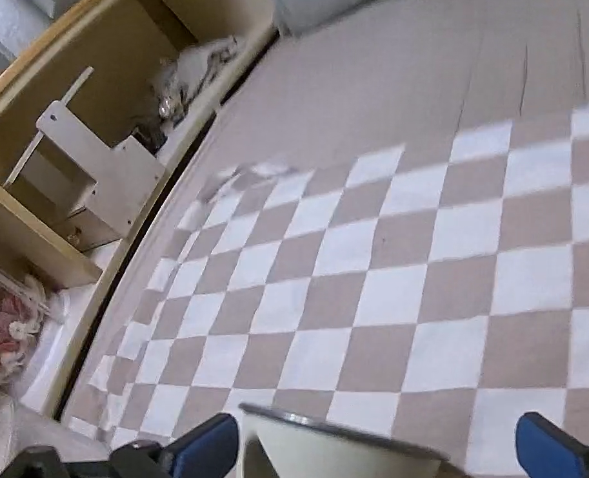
**Tell which is farther away: the spot at (498,252) or the spot at (305,174). Answer in JSON.**
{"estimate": "spot at (305,174)"}

**Which is further into the scene, the spot at (119,386) or the spot at (342,462)? Answer in JSON.**
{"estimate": "spot at (119,386)"}

**Work out how far the spot at (281,428) is from the camera's viewpoint. I need it in inches. Answer in JSON.**
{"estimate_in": 5.6}

**Straight-line distance, the spot at (305,174) to the spot at (29,287) (inches)? Answer in JSON.**
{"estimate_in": 18.0}

**The spot at (217,296) or the spot at (29,287), which one's closer? Answer in JSON.**
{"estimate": "spot at (217,296)"}

**The spot at (217,296) and the spot at (119,386): distance (inches)? Answer in JSON.**
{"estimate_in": 6.9}

**Taking depth into account, what's the distance between the spot at (498,252) and the spot at (342,462) (inches)? Answer in JSON.**
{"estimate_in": 5.8}

